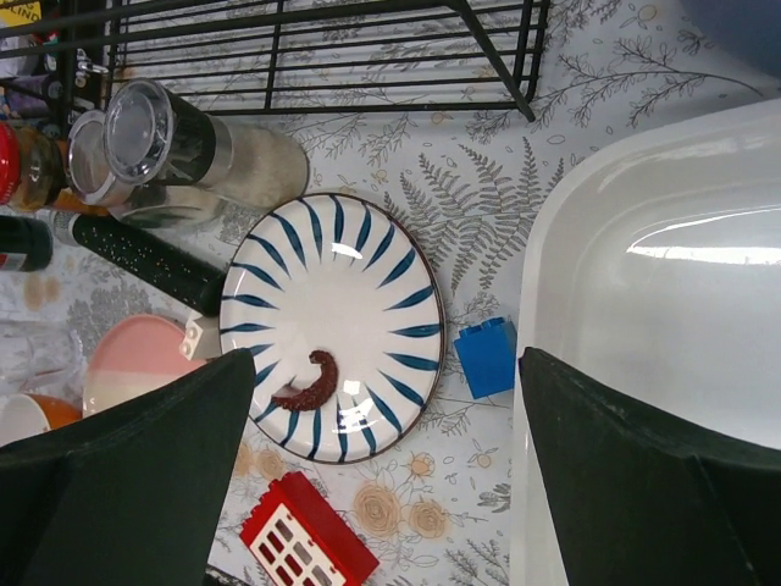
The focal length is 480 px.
[request] Is the plate seen at (330, 277) or the blue block seen at (486, 344) located farther from the gripper's fingertips? Answer in JSON.
[reply] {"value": "plate"}
[request] Is the red-lidded jar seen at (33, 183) located at a straight-line distance greater than 9 in from the gripper's fingertips? Answer in JSON.
[reply] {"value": true}
